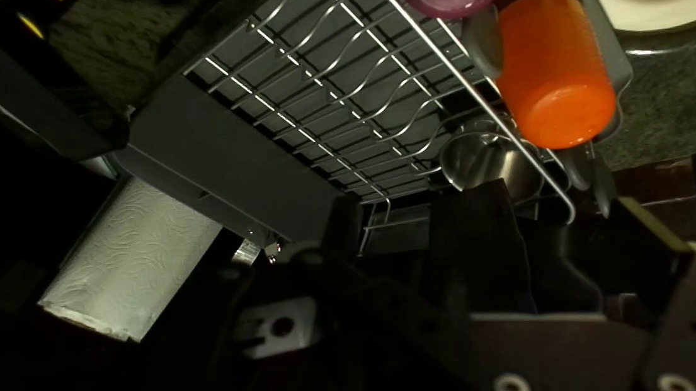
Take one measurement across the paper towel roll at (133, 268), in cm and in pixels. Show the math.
Real span ≈ 13.1 cm
Edge pixels: (87, 234), (173, 297)
Span in pixels = √((173 - 87)² + (297 - 234)²) = 107 px
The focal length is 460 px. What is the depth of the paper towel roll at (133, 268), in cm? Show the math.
Distance from the camera = focal length · real span / span in pixels = 460 · 13.1 / 107 = 56.3 cm
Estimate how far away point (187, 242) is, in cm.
62.4
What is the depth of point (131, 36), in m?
0.540
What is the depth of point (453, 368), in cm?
7.2
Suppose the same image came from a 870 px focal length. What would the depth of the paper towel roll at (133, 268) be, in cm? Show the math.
Distance from the camera = focal length · real span / span in pixels = 870 · 13.1 / 107 = 106.5 cm
